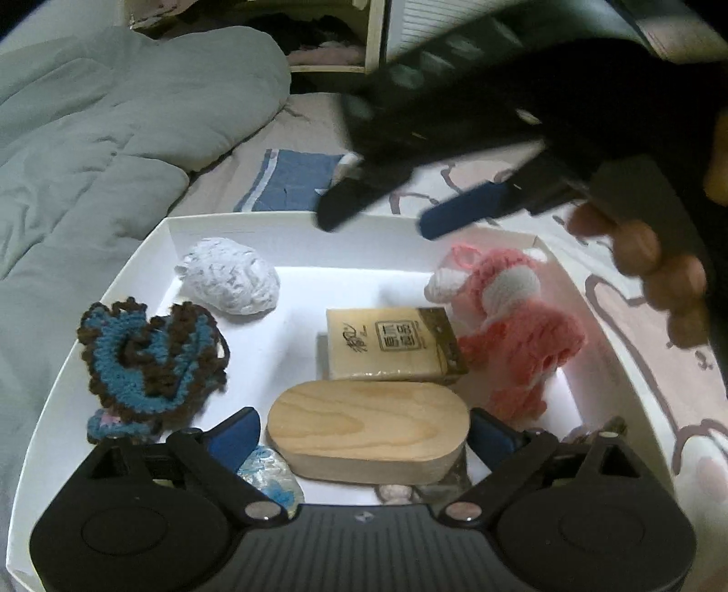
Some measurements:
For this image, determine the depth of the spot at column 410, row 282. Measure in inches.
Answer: Roughly 10.2 in
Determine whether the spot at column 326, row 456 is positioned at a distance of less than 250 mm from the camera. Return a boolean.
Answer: True
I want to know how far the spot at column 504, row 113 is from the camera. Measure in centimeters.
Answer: Roughly 6.5 cm
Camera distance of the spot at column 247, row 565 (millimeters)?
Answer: Roughly 44 mm
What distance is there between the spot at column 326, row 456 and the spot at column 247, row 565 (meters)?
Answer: Roughly 0.079 m
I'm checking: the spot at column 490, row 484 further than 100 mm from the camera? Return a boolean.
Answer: False
